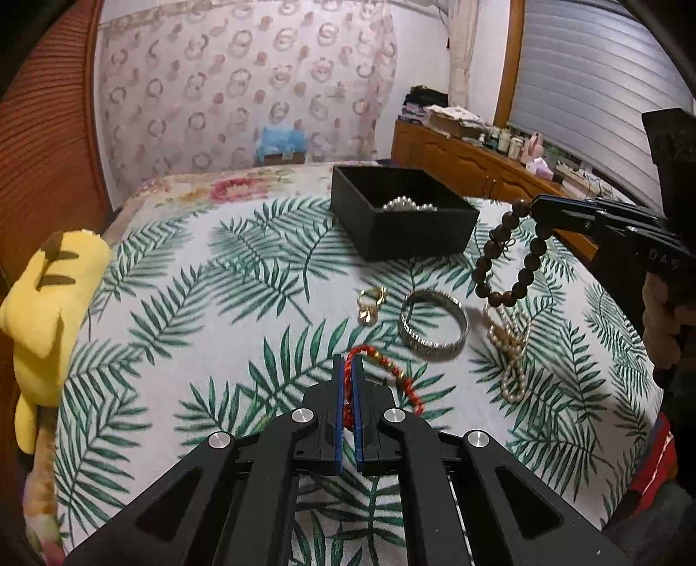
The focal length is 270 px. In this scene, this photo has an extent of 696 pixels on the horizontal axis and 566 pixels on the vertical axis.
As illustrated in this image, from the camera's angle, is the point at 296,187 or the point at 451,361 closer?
the point at 451,361

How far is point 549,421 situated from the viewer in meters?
0.14

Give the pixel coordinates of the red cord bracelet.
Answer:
(398, 374)

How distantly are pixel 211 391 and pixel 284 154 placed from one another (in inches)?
75.73

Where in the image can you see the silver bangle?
[432,325]

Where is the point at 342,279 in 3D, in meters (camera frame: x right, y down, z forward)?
(-0.004, -0.015, 0.235)

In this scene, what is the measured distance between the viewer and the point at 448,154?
61.32 inches

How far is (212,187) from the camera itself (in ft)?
3.42

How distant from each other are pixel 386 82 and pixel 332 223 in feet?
7.08

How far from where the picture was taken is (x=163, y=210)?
836 mm

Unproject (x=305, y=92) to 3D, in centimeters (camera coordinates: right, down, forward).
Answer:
(-32.0, -153.5, 156.5)

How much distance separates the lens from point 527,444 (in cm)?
13.4

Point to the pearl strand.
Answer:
[511,348]

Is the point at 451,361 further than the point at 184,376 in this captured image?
Yes

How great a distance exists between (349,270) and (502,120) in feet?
6.89

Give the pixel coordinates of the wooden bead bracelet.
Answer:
(506,257)

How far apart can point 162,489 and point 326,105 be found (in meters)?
2.25

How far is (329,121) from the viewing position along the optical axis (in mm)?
1782

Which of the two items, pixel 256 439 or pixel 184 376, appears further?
pixel 184 376

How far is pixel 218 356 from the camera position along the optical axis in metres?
0.17

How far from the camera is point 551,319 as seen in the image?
226mm

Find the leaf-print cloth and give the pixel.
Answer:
[195,314]
